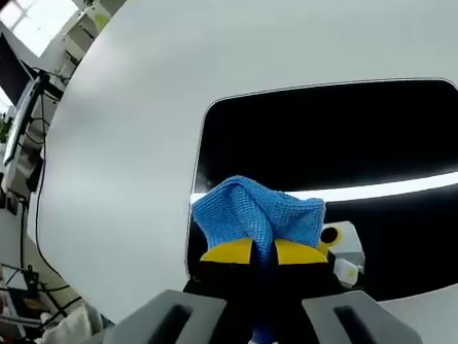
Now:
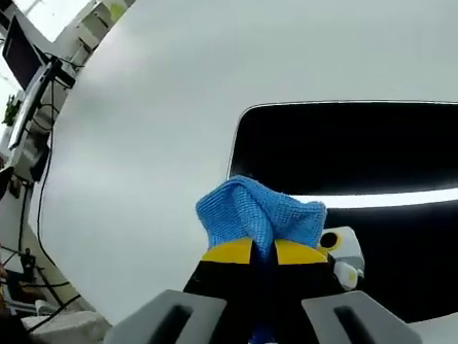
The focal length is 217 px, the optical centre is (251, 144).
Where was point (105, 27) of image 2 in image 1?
[90, 38]
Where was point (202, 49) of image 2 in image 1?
[184, 52]
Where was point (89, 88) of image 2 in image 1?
[77, 98]
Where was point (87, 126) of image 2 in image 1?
[79, 135]
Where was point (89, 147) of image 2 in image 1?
[81, 155]
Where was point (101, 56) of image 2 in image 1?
[88, 66]
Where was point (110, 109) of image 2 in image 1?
[100, 117]
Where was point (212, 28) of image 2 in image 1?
[193, 30]
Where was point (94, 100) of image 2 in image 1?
[83, 109]
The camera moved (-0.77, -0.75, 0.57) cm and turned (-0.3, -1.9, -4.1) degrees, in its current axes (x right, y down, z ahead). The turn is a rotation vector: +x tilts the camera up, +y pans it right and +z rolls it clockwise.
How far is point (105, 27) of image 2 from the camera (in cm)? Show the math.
In image 1: (90, 38)
Lens distortion: too large to triangulate
Estimated depth ~ 304.5 cm
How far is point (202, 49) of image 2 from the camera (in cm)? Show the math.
In image 1: (184, 52)
Lens distortion: too large to triangulate
Estimated depth ~ 25.9 cm
